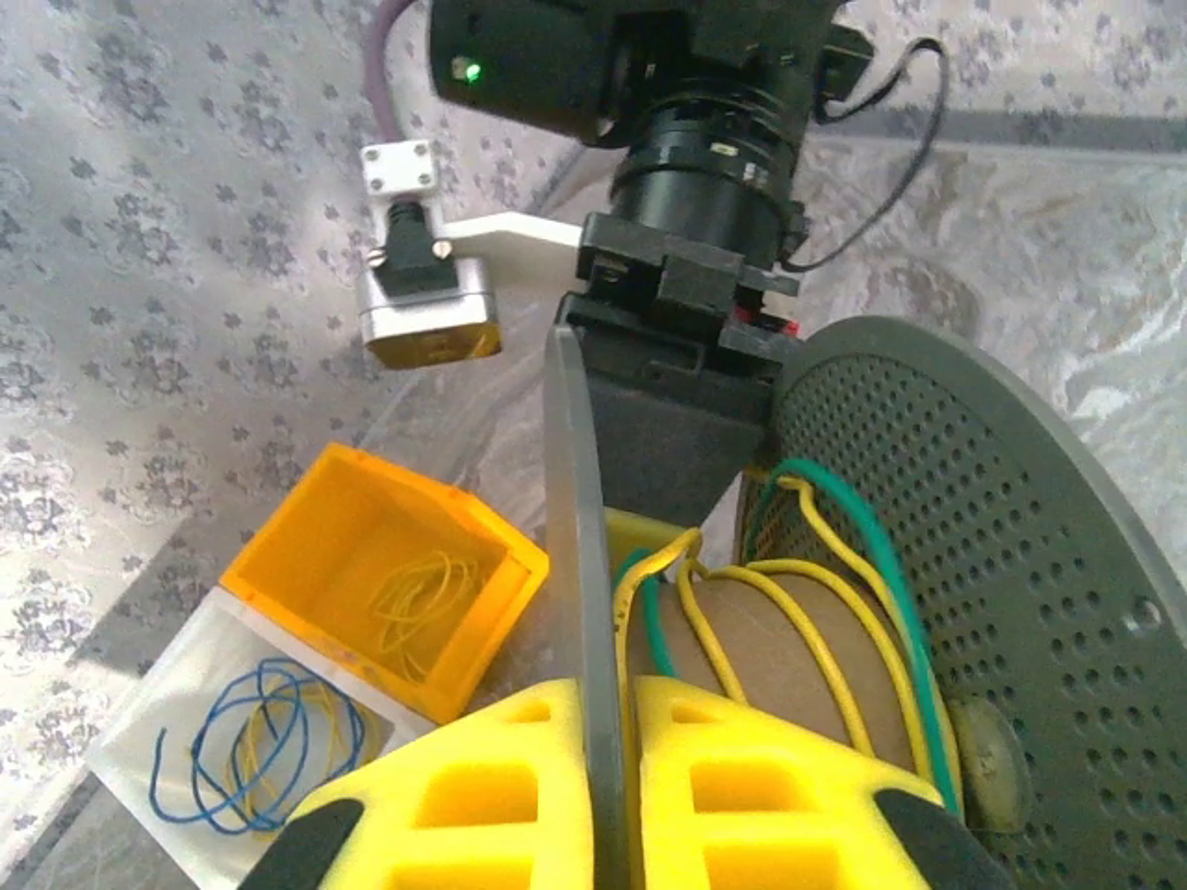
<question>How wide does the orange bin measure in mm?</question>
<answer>~121mm</answer>
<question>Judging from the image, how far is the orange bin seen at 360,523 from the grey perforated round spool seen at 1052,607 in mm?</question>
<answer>~497mm</answer>
